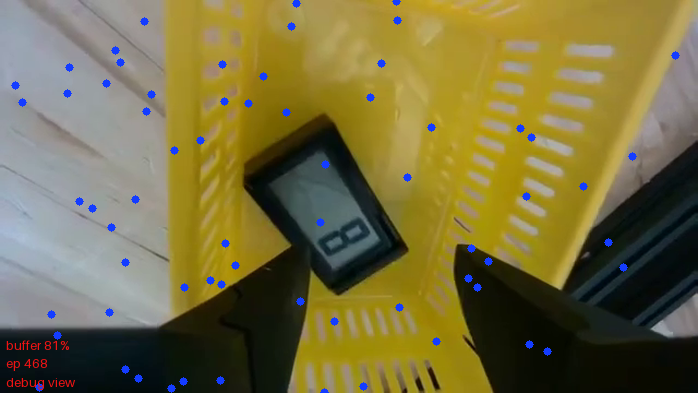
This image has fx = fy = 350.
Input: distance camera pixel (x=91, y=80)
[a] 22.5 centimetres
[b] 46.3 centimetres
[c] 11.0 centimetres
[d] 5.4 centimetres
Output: c
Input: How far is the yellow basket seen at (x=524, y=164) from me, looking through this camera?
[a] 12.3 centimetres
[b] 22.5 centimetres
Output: a
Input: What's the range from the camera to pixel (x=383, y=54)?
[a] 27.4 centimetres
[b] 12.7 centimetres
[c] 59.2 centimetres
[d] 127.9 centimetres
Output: b
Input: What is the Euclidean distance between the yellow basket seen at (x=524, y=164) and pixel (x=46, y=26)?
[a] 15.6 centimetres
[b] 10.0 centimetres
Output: a
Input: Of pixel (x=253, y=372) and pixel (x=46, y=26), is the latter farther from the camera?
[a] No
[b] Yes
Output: b
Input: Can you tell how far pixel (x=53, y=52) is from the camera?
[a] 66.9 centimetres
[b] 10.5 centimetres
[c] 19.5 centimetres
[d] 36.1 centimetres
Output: b
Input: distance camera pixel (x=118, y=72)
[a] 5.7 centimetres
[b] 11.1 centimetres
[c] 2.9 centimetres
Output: b
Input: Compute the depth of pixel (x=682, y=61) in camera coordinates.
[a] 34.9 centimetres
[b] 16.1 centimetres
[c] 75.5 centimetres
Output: b
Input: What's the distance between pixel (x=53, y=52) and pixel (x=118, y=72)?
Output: 1.7 centimetres
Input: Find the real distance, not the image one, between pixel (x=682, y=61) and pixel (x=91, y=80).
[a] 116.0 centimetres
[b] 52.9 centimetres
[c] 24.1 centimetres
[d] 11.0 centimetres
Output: c
